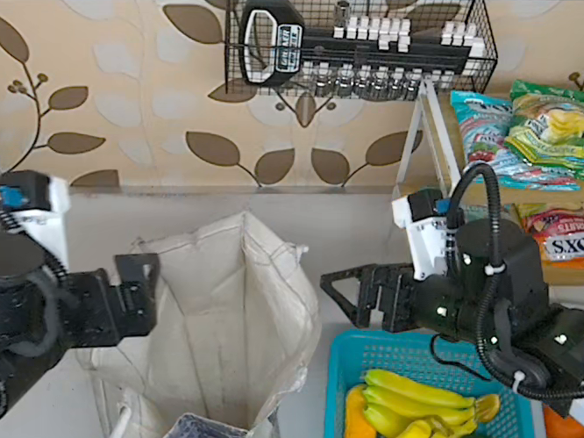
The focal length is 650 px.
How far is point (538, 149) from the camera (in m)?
0.754
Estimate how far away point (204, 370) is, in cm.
98.4
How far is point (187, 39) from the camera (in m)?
1.020
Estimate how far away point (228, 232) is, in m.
0.828
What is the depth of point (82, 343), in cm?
51.9
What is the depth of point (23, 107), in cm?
112.8
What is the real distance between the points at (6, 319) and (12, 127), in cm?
87.0
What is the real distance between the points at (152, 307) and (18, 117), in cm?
76.1
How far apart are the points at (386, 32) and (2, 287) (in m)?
0.628
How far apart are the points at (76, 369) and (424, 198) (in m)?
0.435
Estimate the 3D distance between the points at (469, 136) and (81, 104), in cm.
66.9
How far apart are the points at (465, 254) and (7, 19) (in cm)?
81.0
